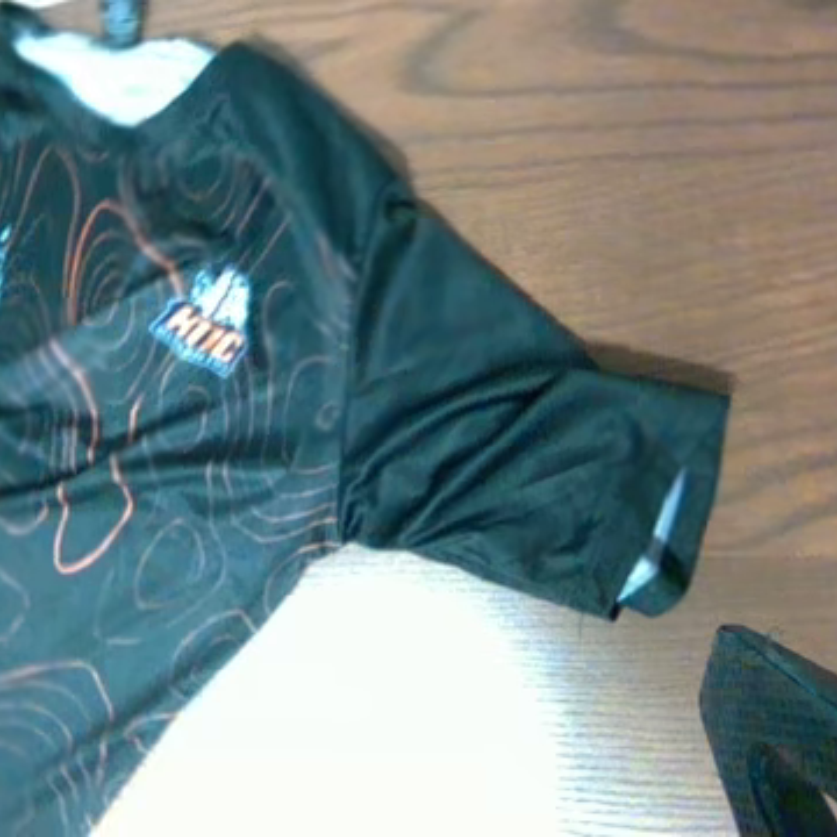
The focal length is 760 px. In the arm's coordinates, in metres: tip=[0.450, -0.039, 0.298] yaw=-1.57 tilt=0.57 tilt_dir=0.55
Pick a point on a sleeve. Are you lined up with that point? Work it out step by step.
Sleeve: pixel (531, 463)
Where the gripper would land: (516, 513)
Gap right in the picture ≈ 0.008 m
Gap up in the picture ≈ 0.025 m
Picture right, in the arm's axes = (cos(yaw), sin(yaw)) = (cos(-1.57), sin(-1.57)) = (0.001, -1.000)
Picture up, in the arm's axes = (-sin(yaw), cos(yaw)) = (1.000, 0.001)
Move = gap right * picture right + gap up * picture up = 0.008 * (0.001, -1.000) + 0.025 * (1.000, 0.001) = (0.025, -0.008) m
Goal = tip + move = (0.450, -0.039) + (0.025, -0.008) = (0.475, -0.047) m
Distance to move = sqrt(0.025^2 + (-0.008)^2) = 0.026 m
Lined up (within 0.02 m)? 0.026 >= 0.02, so no
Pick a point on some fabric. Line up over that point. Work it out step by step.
Fabric: pixel (117, 361)
Where the gripper would land: (516, 513)
Gap right in the picture ≈ -0.241 m
Gap up in the picture ≈ 0.085 m
Picture right, in the arm's axes = (cos(yaw), sin(yaw)) = (cos(-1.57), sin(-1.57)) = (0.001, -1.000)
Picture up, in the arm's axes = (-sin(yaw), cos(yaw)) = (1.000, 0.001)
Move = gap right * picture right + gap up * picture up = -0.241 * (0.001, -1.000) + 0.085 * (1.000, 0.001) = (0.085, 0.241) m
Goal = tip + move = (0.450, -0.039) + (0.085, 0.241) = (0.535, 0.202) m
Distance to move = sqrt(0.085^2 + 0.241^2) = 0.256 m
Lined up already (within 0.02 m)? 0.256 >= 0.02, so no
